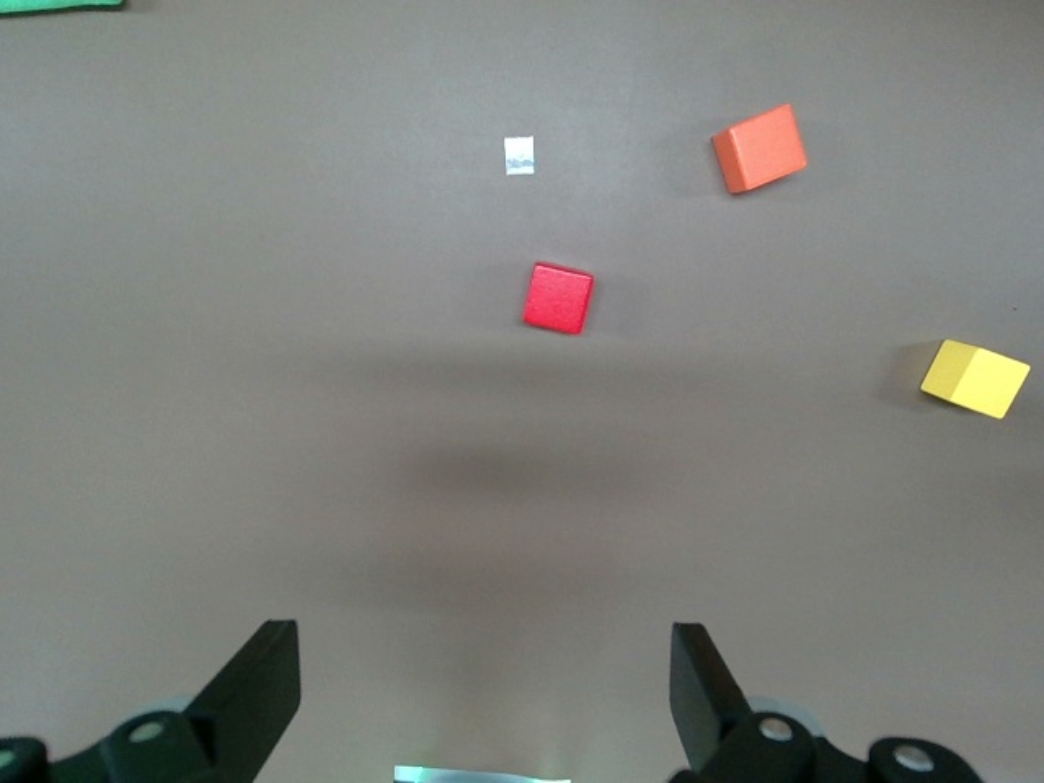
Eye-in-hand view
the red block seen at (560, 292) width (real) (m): 0.050
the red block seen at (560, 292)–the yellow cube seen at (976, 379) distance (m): 0.356
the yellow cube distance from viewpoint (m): 0.524
